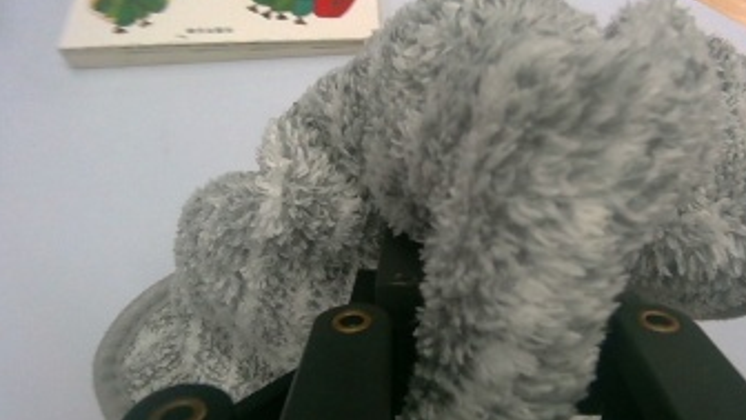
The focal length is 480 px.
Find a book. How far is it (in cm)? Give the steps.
Position in the image: (172, 5)
Edge pixels: (72, 7), (378, 7)
Size in the image = 378 − 72 = 306 px
True size ≈ 17.9 cm
Distance from the camera = focal length × true size / size in the image = 480 × 17.9 / 306 = 28.1 cm
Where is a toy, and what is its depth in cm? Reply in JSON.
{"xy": [585, 154], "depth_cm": 6.2}
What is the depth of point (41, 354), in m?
0.210
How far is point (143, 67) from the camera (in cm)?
28.1
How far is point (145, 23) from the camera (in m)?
0.278
